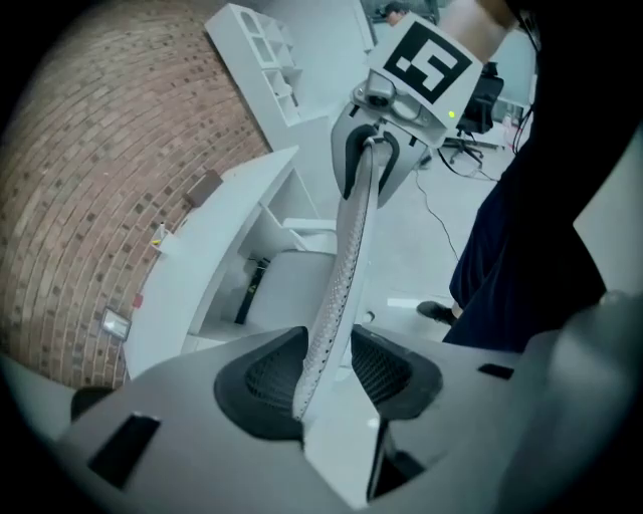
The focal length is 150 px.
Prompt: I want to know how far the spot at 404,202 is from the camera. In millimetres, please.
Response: 1199 mm

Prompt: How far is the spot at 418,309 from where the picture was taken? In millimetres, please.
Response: 754 mm

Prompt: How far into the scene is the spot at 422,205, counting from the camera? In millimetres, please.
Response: 1126 mm

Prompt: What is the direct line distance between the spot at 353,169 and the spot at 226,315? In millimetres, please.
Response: 1117 mm

